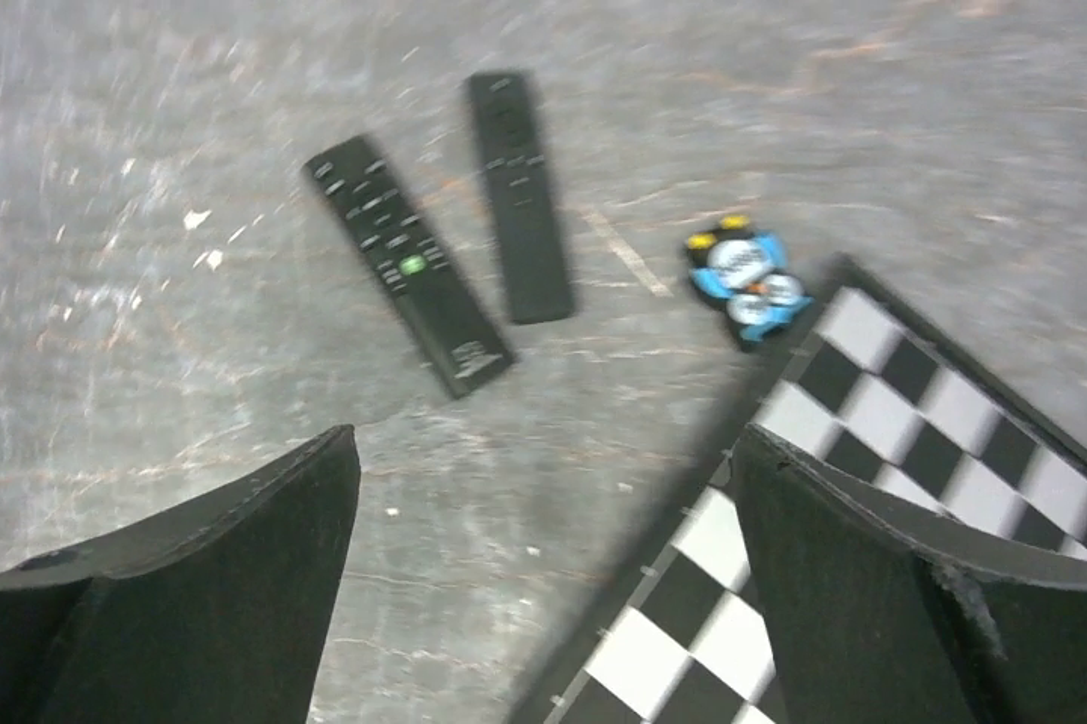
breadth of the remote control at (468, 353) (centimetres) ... 3.6
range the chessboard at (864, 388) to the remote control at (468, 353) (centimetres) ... 21.3
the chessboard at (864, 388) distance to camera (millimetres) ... 351
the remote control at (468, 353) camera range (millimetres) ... 331
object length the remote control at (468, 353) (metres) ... 0.150
